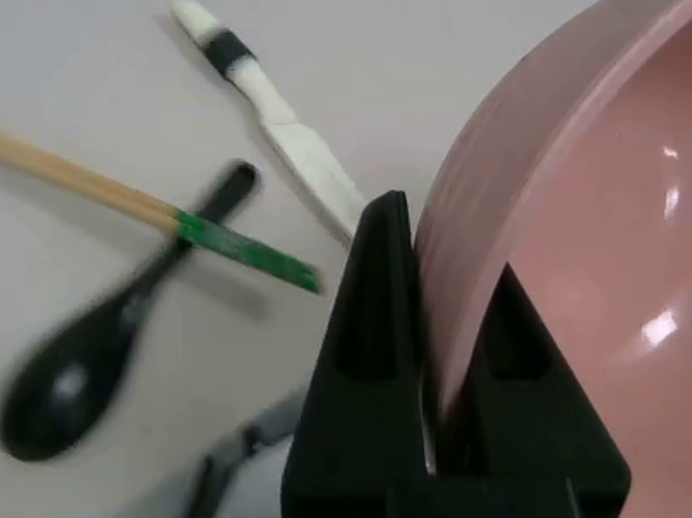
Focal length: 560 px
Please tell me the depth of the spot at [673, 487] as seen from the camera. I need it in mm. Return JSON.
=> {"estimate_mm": 144}
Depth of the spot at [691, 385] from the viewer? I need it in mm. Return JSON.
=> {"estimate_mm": 155}
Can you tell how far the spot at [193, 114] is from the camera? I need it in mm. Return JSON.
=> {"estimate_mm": 323}
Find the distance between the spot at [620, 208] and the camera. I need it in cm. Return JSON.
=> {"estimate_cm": 14.8}
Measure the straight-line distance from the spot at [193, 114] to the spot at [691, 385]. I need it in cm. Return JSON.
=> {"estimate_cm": 27.7}
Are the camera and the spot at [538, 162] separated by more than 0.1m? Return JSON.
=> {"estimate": false}
